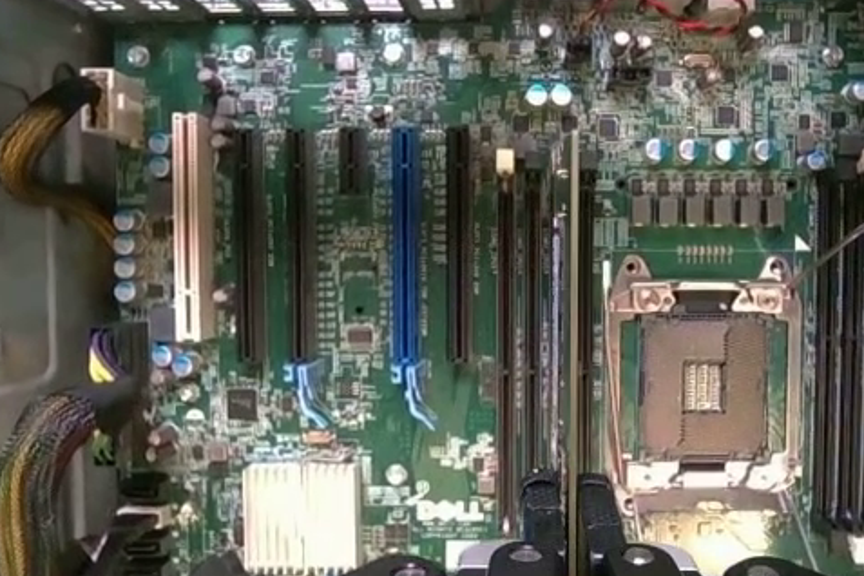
The open CPU socket is roughly 7.6cm across.
